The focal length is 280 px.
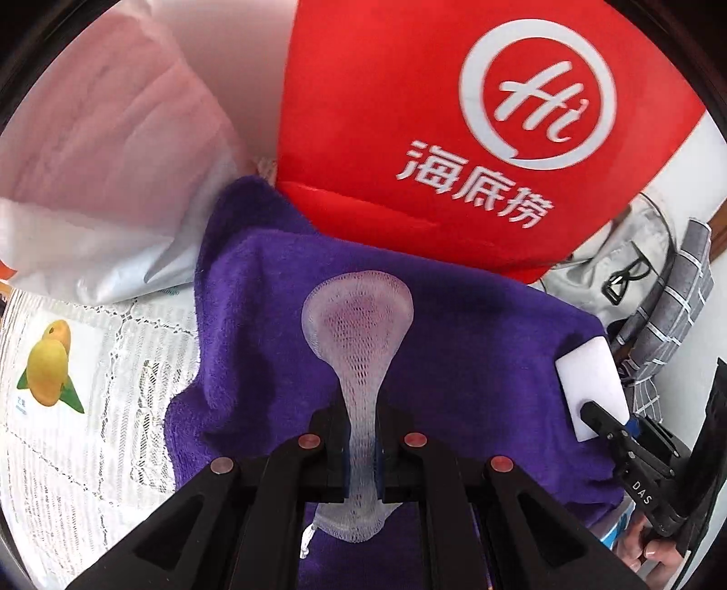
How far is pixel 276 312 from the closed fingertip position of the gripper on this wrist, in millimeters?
59

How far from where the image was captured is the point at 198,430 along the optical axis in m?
0.094

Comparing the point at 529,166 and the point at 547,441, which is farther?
the point at 547,441

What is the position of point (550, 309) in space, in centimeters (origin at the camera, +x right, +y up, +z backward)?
(16.5, 0.5, -20.0)

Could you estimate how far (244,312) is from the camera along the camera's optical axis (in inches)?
5.06

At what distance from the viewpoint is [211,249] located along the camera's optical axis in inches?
5.41

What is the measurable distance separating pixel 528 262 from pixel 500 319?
5.1cm

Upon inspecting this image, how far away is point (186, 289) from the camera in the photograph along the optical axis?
15.5 cm

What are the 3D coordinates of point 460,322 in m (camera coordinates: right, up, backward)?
(0.071, -0.005, -0.188)

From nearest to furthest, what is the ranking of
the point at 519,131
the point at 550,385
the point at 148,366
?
the point at 519,131
the point at 148,366
the point at 550,385

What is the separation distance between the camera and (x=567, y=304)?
20.5cm

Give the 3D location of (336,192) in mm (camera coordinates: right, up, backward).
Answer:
(-13, 71, -150)

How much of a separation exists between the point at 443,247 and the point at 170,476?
0.730 ft

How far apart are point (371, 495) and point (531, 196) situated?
17.4cm

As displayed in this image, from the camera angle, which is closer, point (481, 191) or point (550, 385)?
point (481, 191)

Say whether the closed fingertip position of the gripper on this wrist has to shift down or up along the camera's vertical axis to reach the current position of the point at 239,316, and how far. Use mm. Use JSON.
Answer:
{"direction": "up", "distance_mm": 34}

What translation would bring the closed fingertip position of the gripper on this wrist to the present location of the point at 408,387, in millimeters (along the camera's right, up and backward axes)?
(30, -9, -33)

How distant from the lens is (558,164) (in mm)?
105

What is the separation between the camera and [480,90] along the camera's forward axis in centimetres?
8.2

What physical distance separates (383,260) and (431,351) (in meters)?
0.066

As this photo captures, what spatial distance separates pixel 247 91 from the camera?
0.364 feet

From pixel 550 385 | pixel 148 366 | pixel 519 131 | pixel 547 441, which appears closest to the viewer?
pixel 519 131

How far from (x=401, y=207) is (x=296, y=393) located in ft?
0.399

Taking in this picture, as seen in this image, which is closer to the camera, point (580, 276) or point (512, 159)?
point (512, 159)

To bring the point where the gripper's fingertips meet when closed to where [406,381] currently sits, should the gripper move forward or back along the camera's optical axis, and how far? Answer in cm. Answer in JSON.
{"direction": "forward", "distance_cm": 3.4}

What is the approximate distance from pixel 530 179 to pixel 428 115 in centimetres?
6.8

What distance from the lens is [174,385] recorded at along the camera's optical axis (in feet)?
0.433
